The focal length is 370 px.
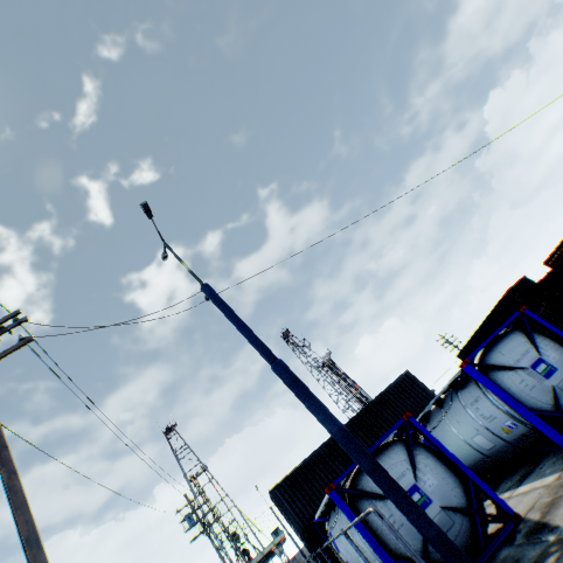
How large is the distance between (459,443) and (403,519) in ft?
18.4

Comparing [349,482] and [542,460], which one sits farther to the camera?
[542,460]

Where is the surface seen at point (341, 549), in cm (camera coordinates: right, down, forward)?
(192, 875, 1191)

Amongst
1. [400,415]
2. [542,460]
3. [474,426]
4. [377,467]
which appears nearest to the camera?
[377,467]

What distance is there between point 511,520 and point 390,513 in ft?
8.31

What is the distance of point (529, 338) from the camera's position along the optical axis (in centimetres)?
1138

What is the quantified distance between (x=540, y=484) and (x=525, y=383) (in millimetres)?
2434

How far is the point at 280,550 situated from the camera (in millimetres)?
56747

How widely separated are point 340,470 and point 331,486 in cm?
1501

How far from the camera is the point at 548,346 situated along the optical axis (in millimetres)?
11246

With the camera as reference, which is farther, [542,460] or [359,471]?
[542,460]

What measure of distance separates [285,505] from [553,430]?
15.9 metres

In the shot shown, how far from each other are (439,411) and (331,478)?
36.7ft

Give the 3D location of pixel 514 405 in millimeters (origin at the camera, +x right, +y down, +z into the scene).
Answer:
(5928, 3240, 10087)

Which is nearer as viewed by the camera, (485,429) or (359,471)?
(359,471)

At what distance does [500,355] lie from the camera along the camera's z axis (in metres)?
11.1

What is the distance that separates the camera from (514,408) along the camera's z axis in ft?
33.2

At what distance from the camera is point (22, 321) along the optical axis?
24.7 feet

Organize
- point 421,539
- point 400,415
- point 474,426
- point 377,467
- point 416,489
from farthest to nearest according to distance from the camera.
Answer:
point 400,415 > point 474,426 > point 416,489 > point 421,539 > point 377,467

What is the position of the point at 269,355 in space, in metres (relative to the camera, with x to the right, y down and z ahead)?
(-0.28, 1.54, 7.58)

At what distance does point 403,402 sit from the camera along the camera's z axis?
24.8 meters

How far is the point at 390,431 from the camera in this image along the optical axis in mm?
9614

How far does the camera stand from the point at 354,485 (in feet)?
29.5
